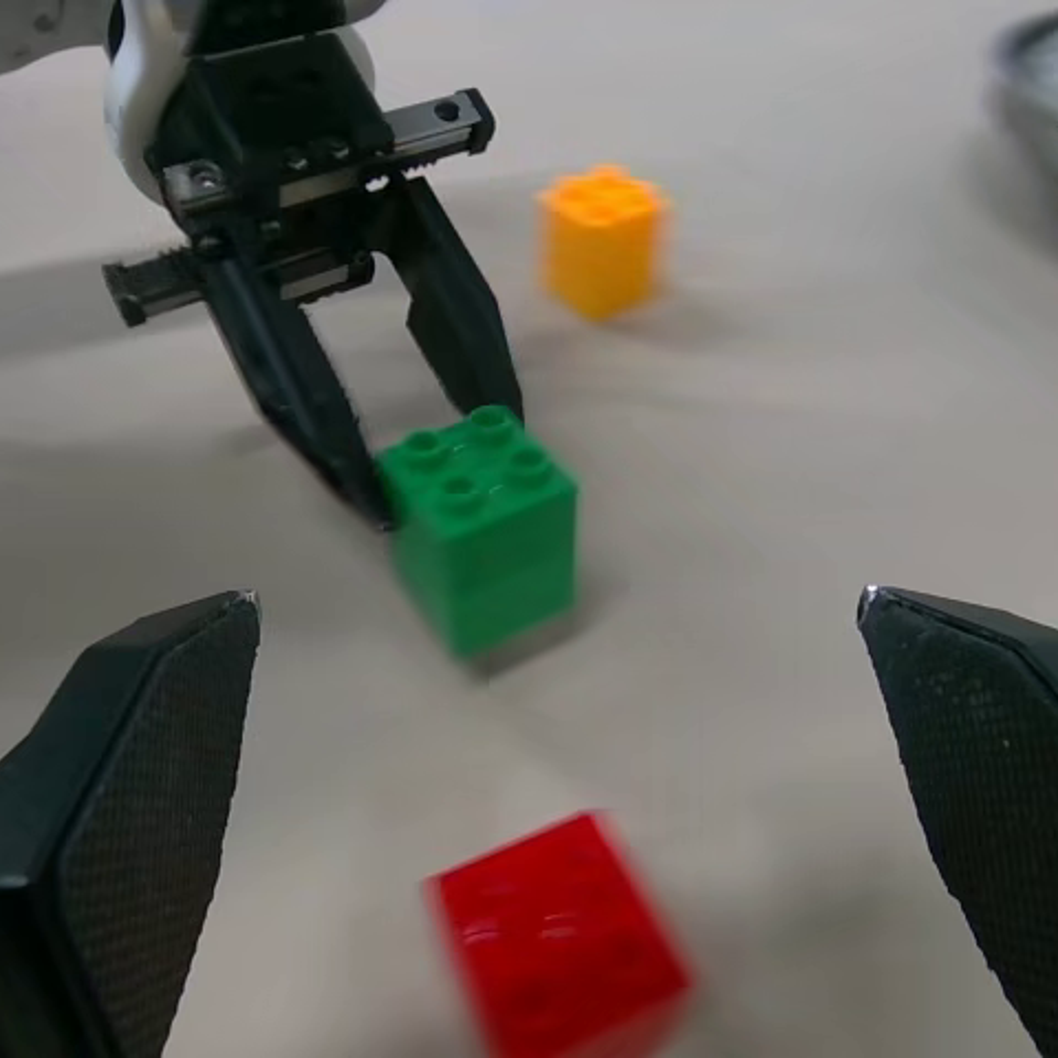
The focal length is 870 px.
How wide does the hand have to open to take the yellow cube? 3.9 centimetres
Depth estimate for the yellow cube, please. 27.8 centimetres
